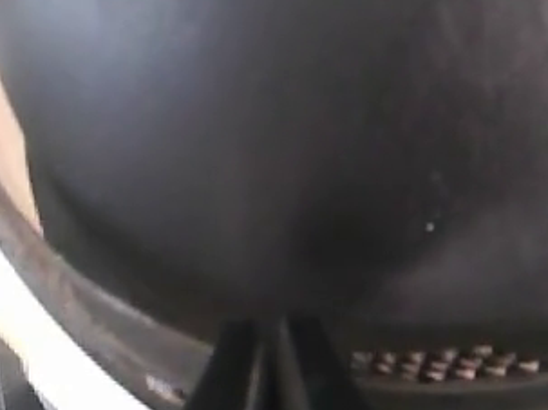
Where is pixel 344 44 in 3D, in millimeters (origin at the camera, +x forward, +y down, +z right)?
(109, -20, 9)

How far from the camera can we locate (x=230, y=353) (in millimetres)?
105

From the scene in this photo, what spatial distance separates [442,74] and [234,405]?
45 millimetres

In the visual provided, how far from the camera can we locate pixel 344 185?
0.376ft

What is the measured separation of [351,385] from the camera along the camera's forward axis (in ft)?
0.320

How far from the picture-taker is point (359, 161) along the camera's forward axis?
4.45 inches

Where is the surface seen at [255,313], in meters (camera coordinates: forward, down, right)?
(0.127, 0.015, -0.003)

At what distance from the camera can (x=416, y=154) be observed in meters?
0.110

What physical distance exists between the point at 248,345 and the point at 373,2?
0.143ft

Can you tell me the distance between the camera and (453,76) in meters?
0.105

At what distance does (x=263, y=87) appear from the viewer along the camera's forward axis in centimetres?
11.5

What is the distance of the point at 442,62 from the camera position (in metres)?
0.105

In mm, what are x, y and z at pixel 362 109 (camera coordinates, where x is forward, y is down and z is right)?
(111, -12, 11)

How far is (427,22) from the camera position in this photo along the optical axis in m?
0.104

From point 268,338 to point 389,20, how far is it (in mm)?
42
